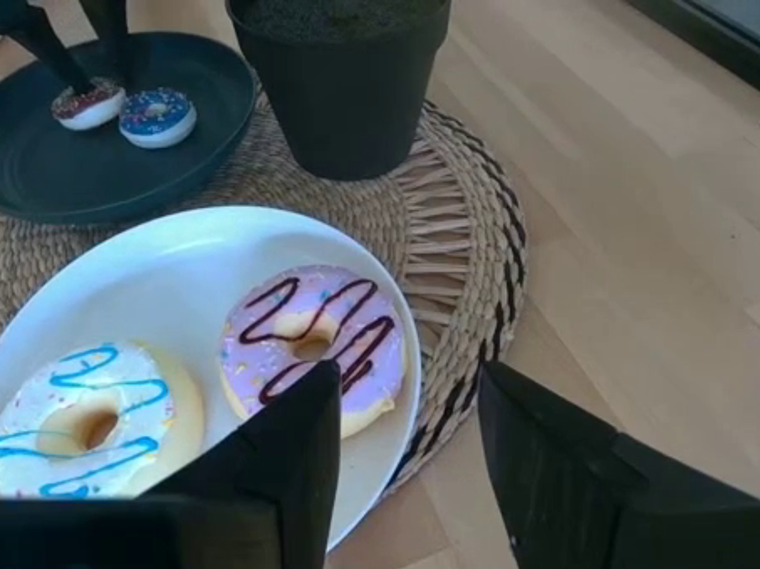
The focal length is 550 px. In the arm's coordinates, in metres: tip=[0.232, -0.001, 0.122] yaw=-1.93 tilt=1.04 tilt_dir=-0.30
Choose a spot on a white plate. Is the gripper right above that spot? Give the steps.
White plate: pixel (193, 252)
Going straight down, the gripper lands at: (424, 563)
Error right in the picture ≈ -0.116 m
Error up in the picture ≈ 0.153 m
Picture right, in the arm's axes = (cos(yaw), sin(yaw)) = (cos(-1.93), sin(-1.93)) = (-0.352, -0.936)
Picture up, in the arm's axes = (-sin(yaw), cos(yaw)) = (0.936, -0.352)
Move = error right · picture right + error up · picture up = -0.116 · (-0.352, -0.936) + 0.153 · (0.936, -0.352) = (0.184, 0.055) m
Goal = tip + move = (0.232, -0.001) + (0.184, 0.055) = (0.416, 0.054) m
Length of the move = √(0.184² + 0.055²) = 0.192 m
Lined up (within 0.02 m)? 0.192 ≥ 0.02, so no
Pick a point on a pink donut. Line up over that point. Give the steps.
Pink donut: pixel (317, 343)
Going straight down, the gripper lands at: (424, 563)
Error right in the picture ≈ -0.041 m
Error up in the picture ≈ 0.081 m
Picture right, in the arm's axes = (cos(yaw), sin(yaw)) = (cos(-1.93), sin(-1.93)) = (-0.352, -0.936)
Picture up, in the arm's axes = (-sin(yaw), cos(yaw)) = (0.936, -0.352)
Move = error right · picture right + error up · picture up = -0.041 · (-0.352, -0.936) + 0.081 · (0.936, -0.352) = (0.090, 0.010) m
Goal = tip + move = (0.232, -0.001) + (0.090, 0.010) = (0.322, 0.009) m
Length of the move = √(0.090² + 0.010²) = 0.091 m
Lined up already (within 0.02 m)? 0.091 ≥ 0.02, so no
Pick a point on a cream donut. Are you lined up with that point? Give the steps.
Cream donut: pixel (83, 418)
Going straight down, the gripper lands at: (424, 563)
Error right in the picture ≈ -0.136 m
Error up in the picture ≈ 0.047 m
Picture right, in the arm's axes = (cos(yaw), sin(yaw)) = (cos(-1.93), sin(-1.93)) = (-0.352, -0.936)
Picture up, in the arm's axes = (-sin(yaw), cos(yaw)) = (0.936, -0.352)
Move = error right · picture right + error up · picture up = -0.136 · (-0.352, -0.936) + 0.047 · (0.936, -0.352) = (0.092, 0.111) m
Goal = tip + move = (0.232, -0.001) + (0.092, 0.111) = (0.324, 0.110) m
Length of the move = √(0.092² + 0.111²) = 0.144 m
Lined up (within 0.02 m)? 0.144 ≥ 0.02, so no
